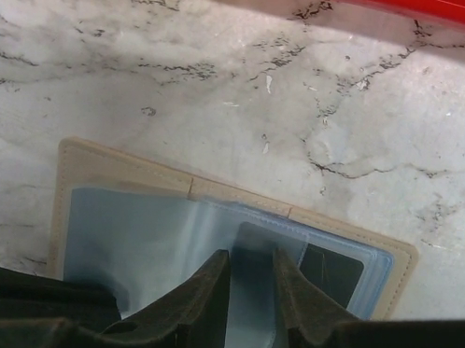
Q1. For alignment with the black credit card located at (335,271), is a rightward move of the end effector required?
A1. Yes

